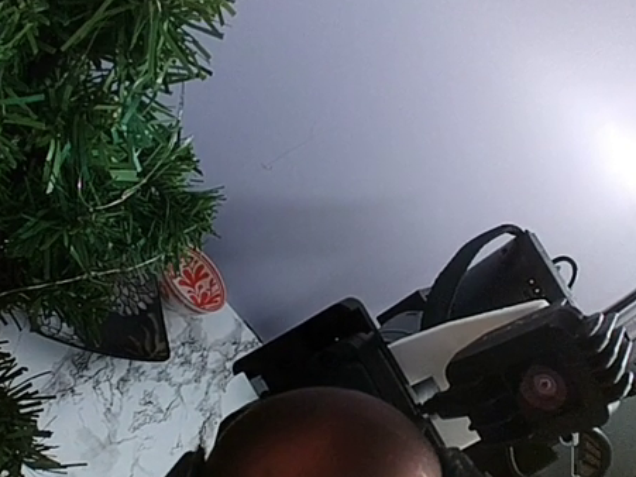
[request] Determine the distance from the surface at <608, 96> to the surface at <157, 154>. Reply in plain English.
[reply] Straight line: 73.3 cm.
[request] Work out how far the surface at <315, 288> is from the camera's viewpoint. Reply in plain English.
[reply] Estimated at 82.6 cm.
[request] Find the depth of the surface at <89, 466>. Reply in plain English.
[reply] About 39.4 cm.
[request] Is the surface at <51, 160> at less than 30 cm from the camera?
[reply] yes
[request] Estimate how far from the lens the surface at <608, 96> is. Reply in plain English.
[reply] 64.4 cm, roughly.
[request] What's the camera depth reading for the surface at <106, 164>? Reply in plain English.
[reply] About 13.7 cm from the camera.
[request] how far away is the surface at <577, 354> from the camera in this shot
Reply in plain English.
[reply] I'd estimate 10.9 cm.
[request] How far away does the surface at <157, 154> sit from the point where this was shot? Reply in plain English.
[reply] About 17.4 cm from the camera.
